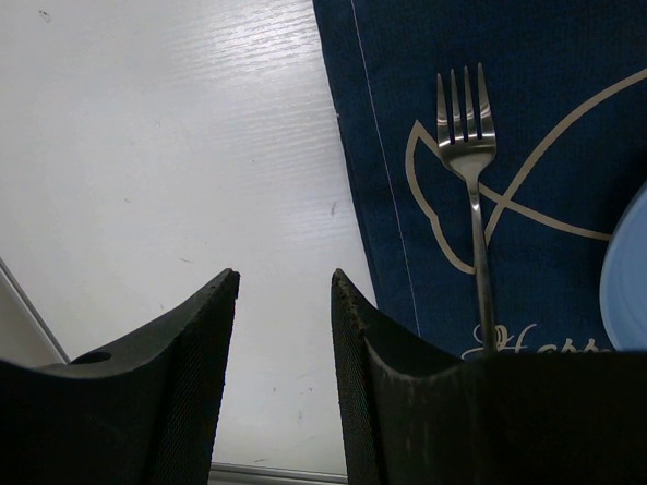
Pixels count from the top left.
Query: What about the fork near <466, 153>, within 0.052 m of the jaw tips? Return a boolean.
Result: False
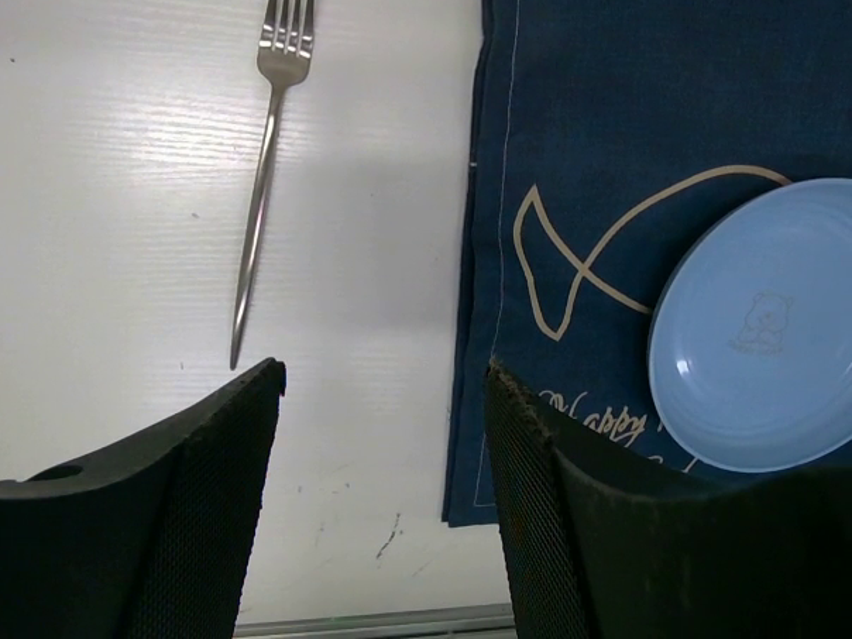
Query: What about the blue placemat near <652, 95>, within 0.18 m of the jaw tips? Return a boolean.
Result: False
